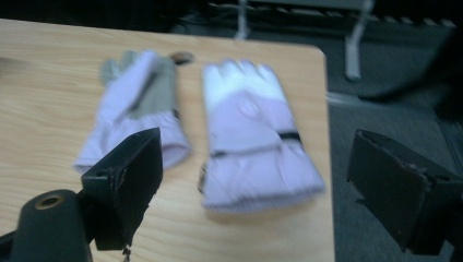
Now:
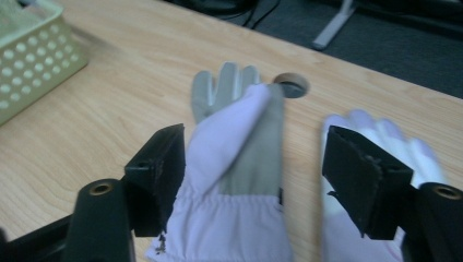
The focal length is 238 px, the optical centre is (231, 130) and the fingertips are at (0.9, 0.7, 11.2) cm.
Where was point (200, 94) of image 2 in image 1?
[106, 70]
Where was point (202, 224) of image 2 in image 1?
[116, 137]
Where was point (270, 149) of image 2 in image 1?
[163, 90]
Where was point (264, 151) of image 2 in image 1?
[160, 91]
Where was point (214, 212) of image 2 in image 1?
[124, 129]
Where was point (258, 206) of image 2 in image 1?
[157, 119]
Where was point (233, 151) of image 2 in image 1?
[134, 93]
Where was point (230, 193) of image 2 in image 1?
[136, 118]
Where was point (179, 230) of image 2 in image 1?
[98, 145]
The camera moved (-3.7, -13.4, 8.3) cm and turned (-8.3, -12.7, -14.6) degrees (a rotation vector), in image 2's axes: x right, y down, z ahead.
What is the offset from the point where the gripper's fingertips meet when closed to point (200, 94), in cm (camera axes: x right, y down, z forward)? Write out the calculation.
Same point in image 1: (106, 70)
Lens distortion: small
Corrected for the turn = (106, 70) rotated by (8.3, 12.7, 14.6) degrees = (184, 15)
Shift in y = 15 - 94 = -79 px
Pixels from centre = 15 - 130 = -115 px
Depth = (focal length * move down - pixels from centre * move ahead) / shift = (238 * (-13.4) - (-115) * 8.3) / (-79) = (-3189.2 - (-954.5)) / (-79) = -2234.7 / (-79) = 28.3 cm
Right of the camera = (x - centre x) * depth / focal length = (200 - 231) * 28.3 / 238 = -3.7 cm
Down from the camera = (y - centre y) * depth / focal length = (94 - 130) * 28.3 / 238 = -4.3 cm
From the fingertips = (right, down, depth) - fingertips = (-3.7, -4.3, 28.3) - (0.9, 0.7, 11.2) = (-4.6, -5.0, 17.1) cm
Between the fingers? no
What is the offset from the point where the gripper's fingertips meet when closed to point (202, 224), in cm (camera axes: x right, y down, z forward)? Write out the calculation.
Same point in image 1: (116, 137)
Lens distortion: small
Corrected for the turn = (116, 137) rotated by (8.3, 12.7, 14.6) degrees = (180, 82)
Shift in y = 82 - 224 = -142 px
Pixels from centre = 82 - 130 = -48 px
Depth = (focal length * move down - pixels from centre * move ahead) / shift = (238 * (-13.4) - (-48) * 8.3) / (-142) = (-3189.2 - (-398.4)) / (-142) = -2790.8 / (-142) = 19.7 cm
Right of the camera = (x - centre x) * depth / focal length = (202 - 231) * 19.7 / 238 = -2.4 cm
Down from the camera = (y - centre y) * depth / focal length = (224 - 130) * 19.7 / 238 = 7.8 cm
From the fingertips = (right, down, depth) - fingertips = (-2.4, 7.8, 19.7) - (0.9, 0.7, 11.2) = (-3.3, 7.1, 8.5) cm
Between the fingers? no
